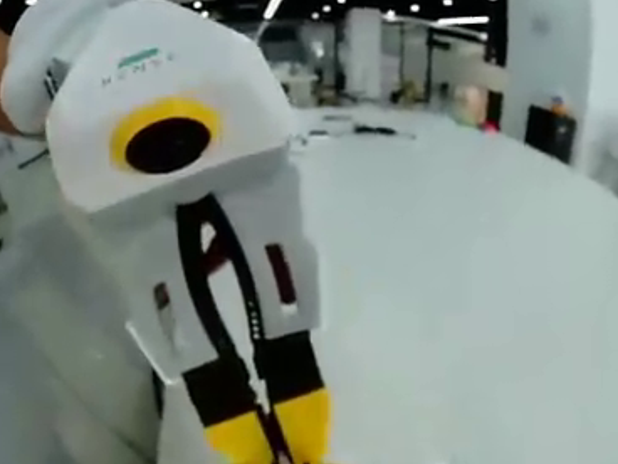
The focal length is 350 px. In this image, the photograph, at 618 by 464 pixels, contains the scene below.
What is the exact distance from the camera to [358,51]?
4814 millimetres

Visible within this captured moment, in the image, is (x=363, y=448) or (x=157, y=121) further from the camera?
(x=363, y=448)

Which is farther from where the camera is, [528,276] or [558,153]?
[558,153]

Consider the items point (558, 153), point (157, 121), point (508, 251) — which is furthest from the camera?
point (558, 153)

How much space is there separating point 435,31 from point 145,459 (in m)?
5.759

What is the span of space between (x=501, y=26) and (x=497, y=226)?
3206 millimetres

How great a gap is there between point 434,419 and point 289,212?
0.683 feet

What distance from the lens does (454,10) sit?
420.4cm

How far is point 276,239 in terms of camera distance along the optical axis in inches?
5.22

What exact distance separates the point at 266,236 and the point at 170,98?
65mm

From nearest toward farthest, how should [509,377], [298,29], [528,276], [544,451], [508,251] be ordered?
1. [544,451]
2. [509,377]
3. [528,276]
4. [508,251]
5. [298,29]

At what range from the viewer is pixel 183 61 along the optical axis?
8.2 centimetres

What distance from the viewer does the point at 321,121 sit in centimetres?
122.6

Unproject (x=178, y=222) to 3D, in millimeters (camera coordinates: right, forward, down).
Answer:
(-49, 128, -4)

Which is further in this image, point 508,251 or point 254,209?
point 508,251

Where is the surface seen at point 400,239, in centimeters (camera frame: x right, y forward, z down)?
(12.7, 48.3, 0.8)

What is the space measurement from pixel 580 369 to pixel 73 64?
433 millimetres

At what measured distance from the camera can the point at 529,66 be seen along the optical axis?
2330 millimetres

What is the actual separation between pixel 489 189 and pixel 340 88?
4.918m

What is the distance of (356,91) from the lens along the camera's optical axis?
16.711ft

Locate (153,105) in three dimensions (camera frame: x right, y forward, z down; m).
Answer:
(-0.039, 0.081, -0.034)

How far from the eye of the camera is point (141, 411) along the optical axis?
23.7 centimetres

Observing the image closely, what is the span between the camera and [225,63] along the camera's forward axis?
87mm
